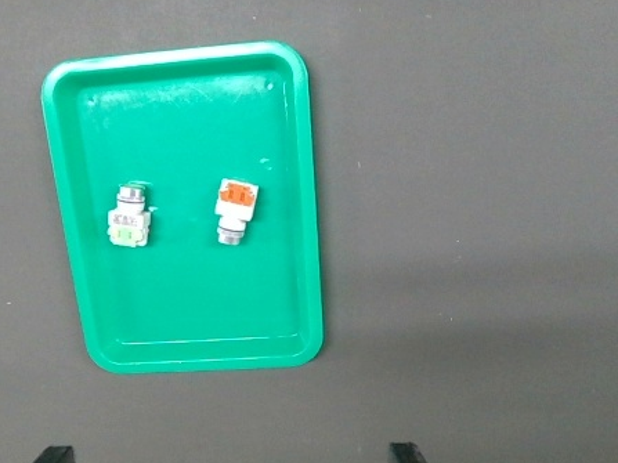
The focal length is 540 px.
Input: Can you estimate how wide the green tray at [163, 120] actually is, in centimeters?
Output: 26
